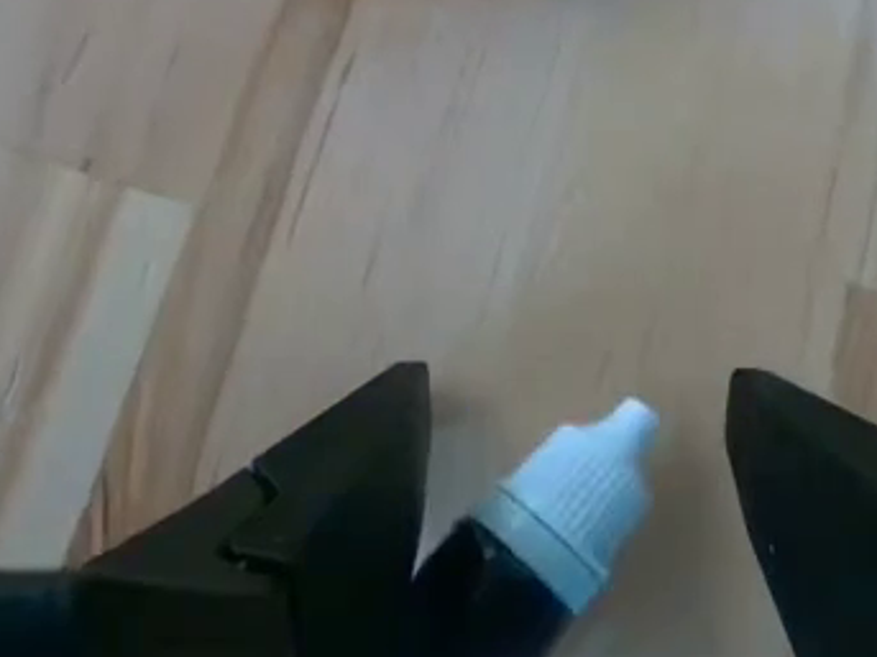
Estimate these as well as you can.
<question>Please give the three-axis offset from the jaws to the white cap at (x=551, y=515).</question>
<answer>About 0.006 metres to the left, 0.008 metres down and 0.011 metres back.</answer>
